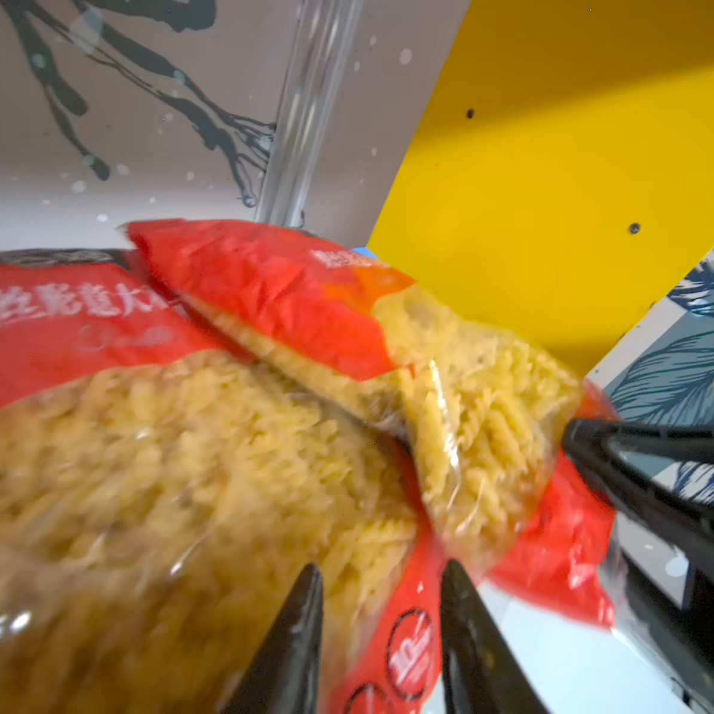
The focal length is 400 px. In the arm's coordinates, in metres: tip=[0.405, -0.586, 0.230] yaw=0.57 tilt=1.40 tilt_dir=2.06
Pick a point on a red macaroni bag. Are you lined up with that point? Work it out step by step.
Red macaroni bag: pixel (443, 380)
Where the gripper would land if lowered straight down: (346, 615)
Offset right in the image ≈ 0.023 m
Offset up in the image ≈ 0.066 m
Image right, in the arm's axes = (cos(yaw), sin(yaw)) = (cos(0.57), sin(0.57)) = (0.842, 0.540)
Image up, in the arm's axes = (-sin(yaw), cos(yaw)) = (-0.540, 0.842)
Move = offset right * image right + offset up * image up = 0.023 * (0.842, 0.540) + 0.066 * (-0.540, 0.842) = (-0.016, 0.068) m
Target = tip + move = (0.405, -0.586) + (-0.016, 0.068) = (0.389, -0.518) m
Distance to move = sqrt((-0.016)^2 + 0.068^2) = 0.070 m
Lined up (within 0.02 m)? 0.070 >= 0.02, so no
